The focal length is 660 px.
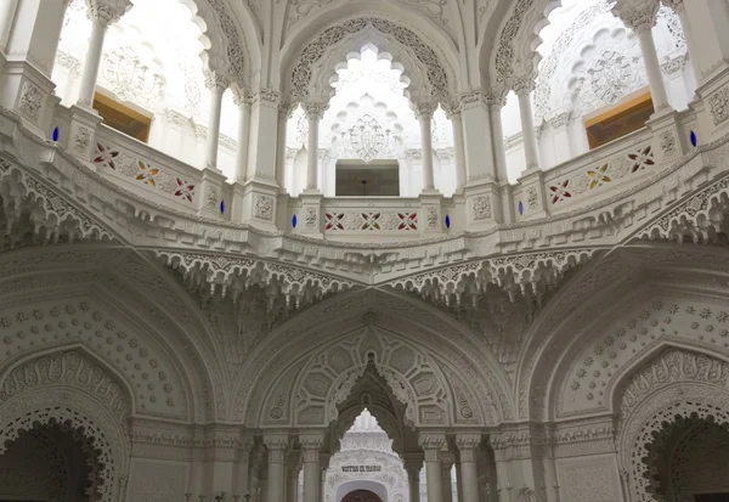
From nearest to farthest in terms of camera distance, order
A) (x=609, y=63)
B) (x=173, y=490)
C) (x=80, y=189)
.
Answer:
1. (x=80, y=189)
2. (x=173, y=490)
3. (x=609, y=63)

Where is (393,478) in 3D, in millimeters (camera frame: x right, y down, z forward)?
(731, 5817, 16953)

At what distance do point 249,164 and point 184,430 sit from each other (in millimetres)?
3877

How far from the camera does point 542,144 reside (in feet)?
41.8

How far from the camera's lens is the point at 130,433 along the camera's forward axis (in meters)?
8.60

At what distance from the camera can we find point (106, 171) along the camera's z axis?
8172mm

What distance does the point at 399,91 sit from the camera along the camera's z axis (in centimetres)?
1431

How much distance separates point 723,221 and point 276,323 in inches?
228

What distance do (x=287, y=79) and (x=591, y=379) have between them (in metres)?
6.47

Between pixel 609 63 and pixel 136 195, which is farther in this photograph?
pixel 609 63

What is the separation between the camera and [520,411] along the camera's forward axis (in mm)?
9117

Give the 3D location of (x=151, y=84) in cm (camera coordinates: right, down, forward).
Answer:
(-398, -311, 1236)

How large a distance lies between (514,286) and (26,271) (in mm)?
5936

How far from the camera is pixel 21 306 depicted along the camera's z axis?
7871 millimetres

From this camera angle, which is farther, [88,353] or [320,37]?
[320,37]

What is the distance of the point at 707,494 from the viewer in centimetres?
945

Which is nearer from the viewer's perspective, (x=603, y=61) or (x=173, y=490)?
(x=173, y=490)

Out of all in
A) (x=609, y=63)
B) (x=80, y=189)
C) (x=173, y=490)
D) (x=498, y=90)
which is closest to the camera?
(x=80, y=189)

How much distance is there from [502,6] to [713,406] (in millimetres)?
6563

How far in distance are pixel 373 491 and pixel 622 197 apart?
11.9 m

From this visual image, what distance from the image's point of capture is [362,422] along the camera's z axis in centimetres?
1733

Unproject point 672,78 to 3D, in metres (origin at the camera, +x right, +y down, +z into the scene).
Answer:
(5.20, -2.91, 11.17)

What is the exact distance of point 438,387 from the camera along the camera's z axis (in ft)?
31.5
